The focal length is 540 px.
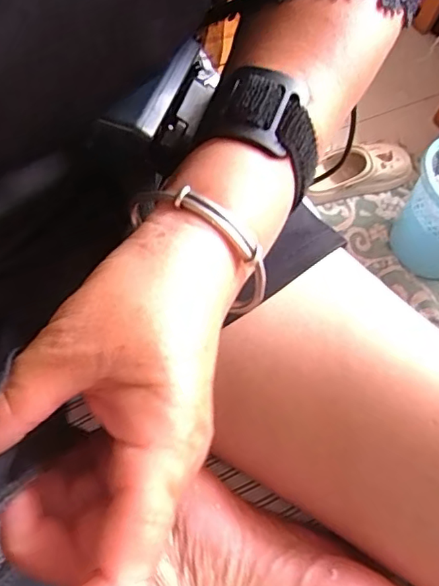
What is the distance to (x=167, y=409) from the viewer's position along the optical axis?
0.538 ft

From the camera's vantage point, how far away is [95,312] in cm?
16.8

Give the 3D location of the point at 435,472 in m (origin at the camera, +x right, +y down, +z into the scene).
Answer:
(0.108, 0.091, 0.287)

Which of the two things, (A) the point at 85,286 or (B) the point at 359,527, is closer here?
(A) the point at 85,286

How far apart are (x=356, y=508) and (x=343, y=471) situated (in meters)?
0.02

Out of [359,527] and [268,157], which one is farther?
[359,527]

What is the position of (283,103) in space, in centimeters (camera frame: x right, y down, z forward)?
(2.4, -7.5, 21.4)

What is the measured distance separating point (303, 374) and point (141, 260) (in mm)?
159

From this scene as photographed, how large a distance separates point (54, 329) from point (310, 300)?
188 millimetres

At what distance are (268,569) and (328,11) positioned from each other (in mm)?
286

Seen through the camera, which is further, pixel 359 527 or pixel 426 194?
pixel 426 194

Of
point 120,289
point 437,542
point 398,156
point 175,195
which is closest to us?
point 120,289

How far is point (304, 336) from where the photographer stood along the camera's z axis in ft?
1.03

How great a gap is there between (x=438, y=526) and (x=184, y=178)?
224 mm

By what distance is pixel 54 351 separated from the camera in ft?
0.54

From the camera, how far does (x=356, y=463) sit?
298 millimetres

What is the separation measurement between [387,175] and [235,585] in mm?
1112

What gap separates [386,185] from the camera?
4.145 feet

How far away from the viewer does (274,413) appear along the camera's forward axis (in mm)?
322

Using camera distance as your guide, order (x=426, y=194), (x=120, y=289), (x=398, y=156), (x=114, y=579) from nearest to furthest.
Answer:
1. (x=114, y=579)
2. (x=120, y=289)
3. (x=426, y=194)
4. (x=398, y=156)

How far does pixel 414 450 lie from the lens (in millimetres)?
289

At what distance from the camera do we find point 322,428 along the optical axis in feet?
1.00

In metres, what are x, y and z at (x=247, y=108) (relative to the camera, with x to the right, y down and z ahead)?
(0.010, -0.071, 0.206)
